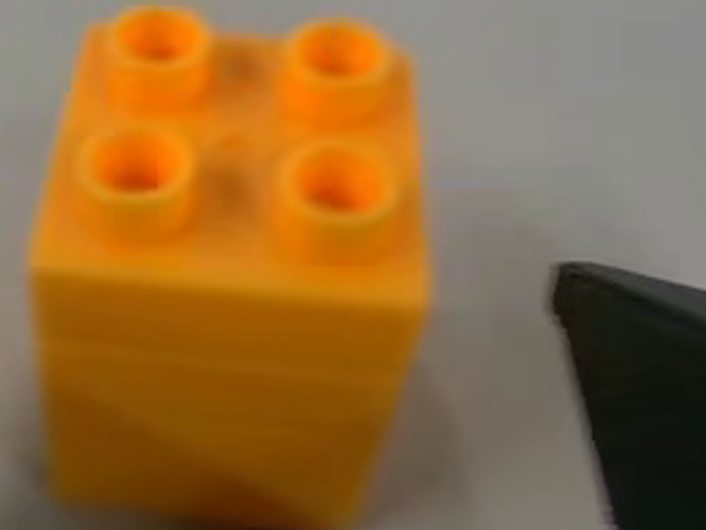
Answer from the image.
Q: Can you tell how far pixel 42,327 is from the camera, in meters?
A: 0.089 meters
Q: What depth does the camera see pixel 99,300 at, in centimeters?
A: 8.7 centimeters
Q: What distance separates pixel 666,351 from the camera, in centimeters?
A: 9.0 centimeters
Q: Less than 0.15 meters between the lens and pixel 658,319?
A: yes
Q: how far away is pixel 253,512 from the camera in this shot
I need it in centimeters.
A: 11.0 centimeters
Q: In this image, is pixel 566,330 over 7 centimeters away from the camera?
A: yes
